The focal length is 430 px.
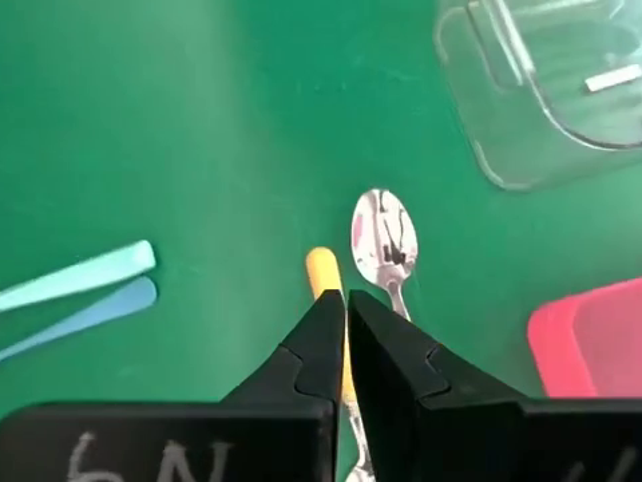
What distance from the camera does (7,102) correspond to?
316 millimetres

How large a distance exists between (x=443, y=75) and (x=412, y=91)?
1.03 inches

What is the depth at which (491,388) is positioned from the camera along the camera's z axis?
0.06m

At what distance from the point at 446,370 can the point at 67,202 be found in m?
0.31

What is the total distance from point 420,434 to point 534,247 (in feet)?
0.88

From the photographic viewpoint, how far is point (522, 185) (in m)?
0.30

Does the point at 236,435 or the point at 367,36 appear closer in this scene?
the point at 236,435

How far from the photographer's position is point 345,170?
30.4cm

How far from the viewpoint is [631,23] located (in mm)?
321

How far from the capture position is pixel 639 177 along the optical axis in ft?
1.00

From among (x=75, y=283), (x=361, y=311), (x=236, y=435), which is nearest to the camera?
(x=236, y=435)

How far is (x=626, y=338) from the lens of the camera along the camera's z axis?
0.933 feet

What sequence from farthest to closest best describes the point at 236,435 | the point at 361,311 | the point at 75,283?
1. the point at 75,283
2. the point at 361,311
3. the point at 236,435

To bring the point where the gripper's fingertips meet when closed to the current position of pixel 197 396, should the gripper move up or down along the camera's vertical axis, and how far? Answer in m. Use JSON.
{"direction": "down", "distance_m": 0.084}

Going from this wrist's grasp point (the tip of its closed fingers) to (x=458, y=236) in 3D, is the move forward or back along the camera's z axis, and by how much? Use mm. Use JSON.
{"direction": "forward", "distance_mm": 188}

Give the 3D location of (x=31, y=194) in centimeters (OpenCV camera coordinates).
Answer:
(-20.7, -3.3, 30.4)

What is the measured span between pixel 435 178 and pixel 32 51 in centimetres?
31.8

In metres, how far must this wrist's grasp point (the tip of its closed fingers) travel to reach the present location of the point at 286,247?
0.19

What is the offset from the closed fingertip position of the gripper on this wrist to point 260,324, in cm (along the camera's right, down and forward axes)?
(-4.9, 3.8, 18.0)

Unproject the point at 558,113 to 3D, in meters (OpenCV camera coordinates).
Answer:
(0.169, -0.091, 0.310)

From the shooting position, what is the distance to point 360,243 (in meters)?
0.30

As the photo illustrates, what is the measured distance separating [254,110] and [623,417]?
30.6 centimetres

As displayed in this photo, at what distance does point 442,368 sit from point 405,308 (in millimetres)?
226

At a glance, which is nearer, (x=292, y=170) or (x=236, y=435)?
(x=236, y=435)

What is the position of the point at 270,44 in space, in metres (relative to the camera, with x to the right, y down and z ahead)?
(-0.037, -0.146, 0.321)

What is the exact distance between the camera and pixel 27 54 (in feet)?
1.06
